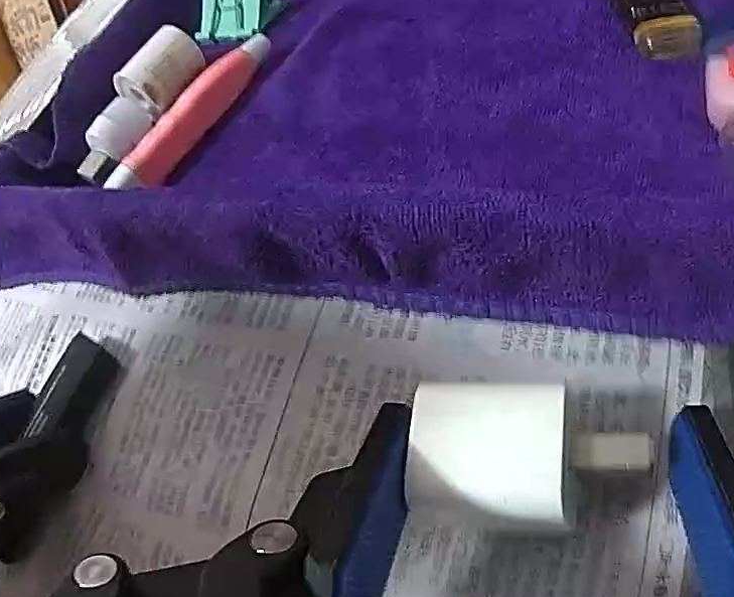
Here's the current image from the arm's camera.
farther from camera (the point at (328, 23) vs the white charger plug near (498, 464)) = point at (328, 23)
the white charger plug near (498, 464) ↔ the point at (561, 251) distance (inches) = 1.7
the point at (561, 251) camera depth (inches) = 4.5
the point at (581, 208) depth value (inches) = 4.2
depth of the point at (192, 50) (inches) = 9.5
the point at (597, 159) depth value (inches) = 6.0
the point at (40, 440) z distance from camera (inches) = 6.5
the point at (163, 226) depth from viewpoint (inches) = 6.5
